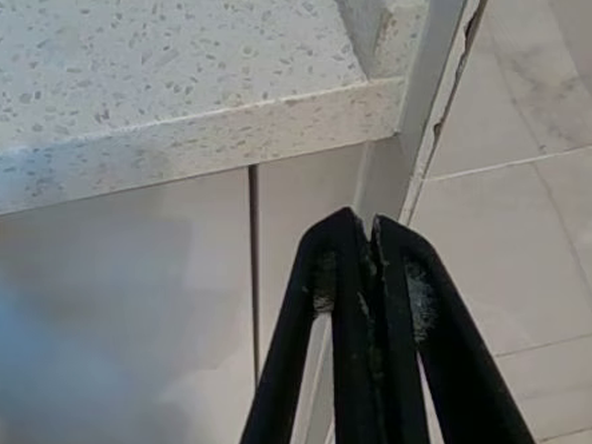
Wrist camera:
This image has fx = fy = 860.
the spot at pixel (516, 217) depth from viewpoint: 41.2 centimeters
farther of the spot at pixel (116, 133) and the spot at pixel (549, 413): the spot at pixel (549, 413)
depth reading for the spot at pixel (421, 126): 31.9 centimeters
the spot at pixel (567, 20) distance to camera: 27.9 centimeters
